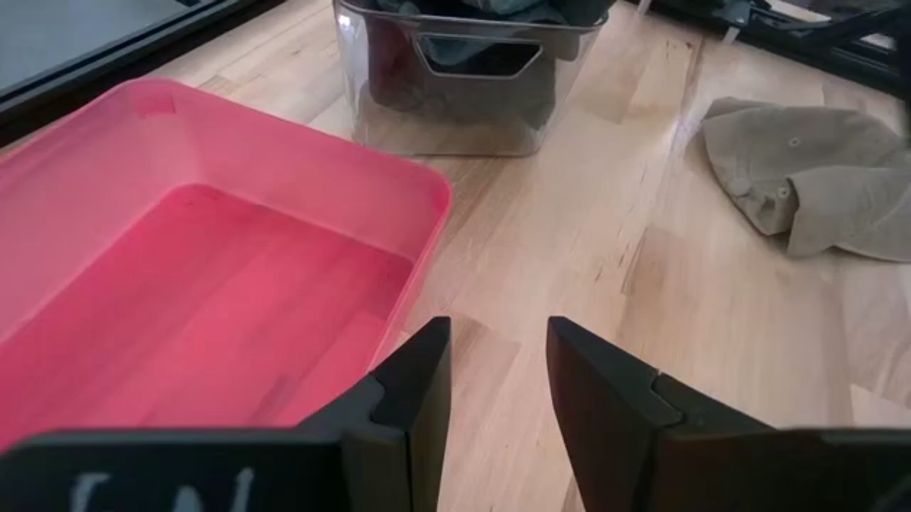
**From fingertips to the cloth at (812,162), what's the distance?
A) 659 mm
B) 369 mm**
B

